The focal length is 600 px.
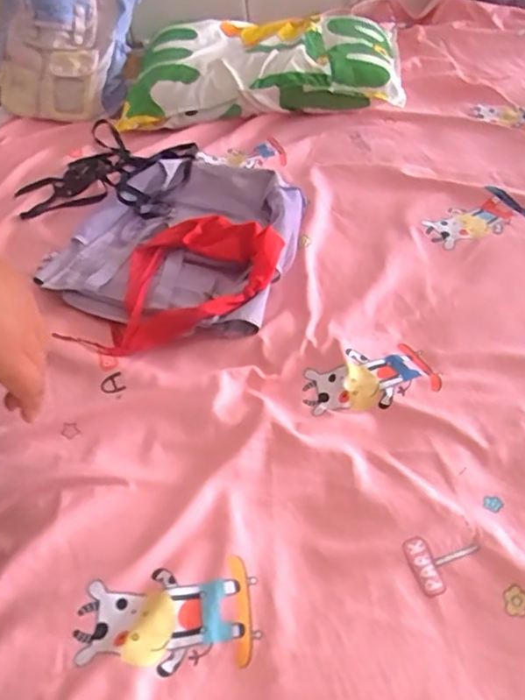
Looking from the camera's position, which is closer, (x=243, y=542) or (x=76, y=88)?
(x=243, y=542)

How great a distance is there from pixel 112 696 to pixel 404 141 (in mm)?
1008

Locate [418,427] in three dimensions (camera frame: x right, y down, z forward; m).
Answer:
(0.187, 0.092, 0.719)

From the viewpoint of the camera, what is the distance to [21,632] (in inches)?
23.70

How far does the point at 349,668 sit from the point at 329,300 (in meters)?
0.49

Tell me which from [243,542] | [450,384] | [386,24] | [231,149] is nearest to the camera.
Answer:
[243,542]

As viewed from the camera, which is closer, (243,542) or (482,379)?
(243,542)

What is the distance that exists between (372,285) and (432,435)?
10.58 inches

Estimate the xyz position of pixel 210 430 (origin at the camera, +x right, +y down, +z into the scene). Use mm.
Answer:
(-64, 100, 749)

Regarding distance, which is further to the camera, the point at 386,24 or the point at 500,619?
the point at 386,24

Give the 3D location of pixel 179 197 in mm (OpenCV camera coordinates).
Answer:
(-144, -265, 1034)

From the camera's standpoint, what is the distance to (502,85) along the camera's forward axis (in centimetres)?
113.9

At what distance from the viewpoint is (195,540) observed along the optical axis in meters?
0.65

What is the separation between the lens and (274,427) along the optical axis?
2.365 ft

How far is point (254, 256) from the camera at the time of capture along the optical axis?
85.1 centimetres

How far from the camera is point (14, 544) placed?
66.9 cm

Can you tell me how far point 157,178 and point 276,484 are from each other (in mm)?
605

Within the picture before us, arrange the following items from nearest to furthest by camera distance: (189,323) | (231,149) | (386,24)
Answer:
(189,323)
(231,149)
(386,24)

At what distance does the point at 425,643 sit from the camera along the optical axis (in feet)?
1.85

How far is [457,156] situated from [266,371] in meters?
0.59

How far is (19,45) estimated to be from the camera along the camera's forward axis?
1196mm

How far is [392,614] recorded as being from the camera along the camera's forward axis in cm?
58.3

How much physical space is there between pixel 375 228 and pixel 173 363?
1.342 ft
